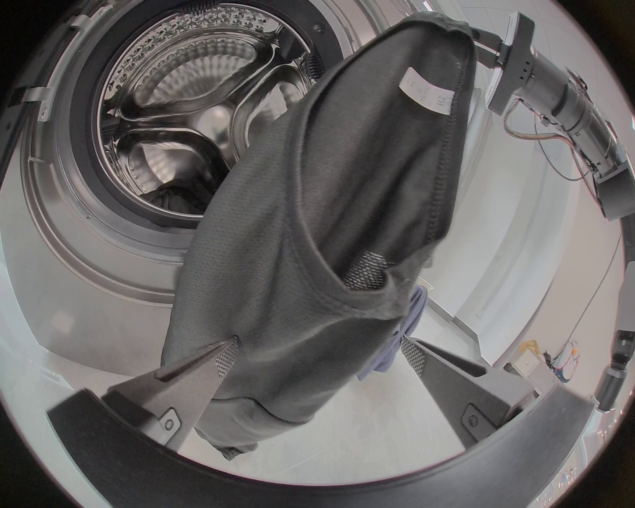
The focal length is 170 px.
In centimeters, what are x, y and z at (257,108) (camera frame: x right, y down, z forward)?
(-14.4, -34.6, 32.2)

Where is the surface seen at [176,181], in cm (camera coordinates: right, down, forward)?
(-33.0, -16.7, 31.3)

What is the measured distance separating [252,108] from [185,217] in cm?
32.1

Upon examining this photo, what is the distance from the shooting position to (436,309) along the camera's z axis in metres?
1.865

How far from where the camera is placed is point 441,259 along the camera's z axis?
1922 mm

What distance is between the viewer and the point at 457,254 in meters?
1.772

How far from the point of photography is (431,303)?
1.929 meters

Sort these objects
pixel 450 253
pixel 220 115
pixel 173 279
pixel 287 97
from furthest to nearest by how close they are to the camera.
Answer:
pixel 450 253 > pixel 287 97 > pixel 220 115 > pixel 173 279

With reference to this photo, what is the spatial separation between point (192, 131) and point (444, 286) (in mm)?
2554

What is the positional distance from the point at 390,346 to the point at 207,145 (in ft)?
2.336

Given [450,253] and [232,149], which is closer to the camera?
[232,149]

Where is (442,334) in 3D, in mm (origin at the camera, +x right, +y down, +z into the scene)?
(1164, 762, 1282)

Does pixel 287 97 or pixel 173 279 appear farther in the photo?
pixel 287 97

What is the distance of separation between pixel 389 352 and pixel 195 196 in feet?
2.267

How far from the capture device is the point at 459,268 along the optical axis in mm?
1743

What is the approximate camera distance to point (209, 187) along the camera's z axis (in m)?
0.355

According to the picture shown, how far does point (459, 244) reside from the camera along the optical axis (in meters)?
1.768

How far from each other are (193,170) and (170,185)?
0.065 metres

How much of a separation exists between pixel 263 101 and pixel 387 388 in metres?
0.952

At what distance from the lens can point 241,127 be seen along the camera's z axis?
0.328 meters

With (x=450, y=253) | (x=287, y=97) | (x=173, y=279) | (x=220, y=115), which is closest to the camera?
(x=173, y=279)

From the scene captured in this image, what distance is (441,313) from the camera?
181.0 cm
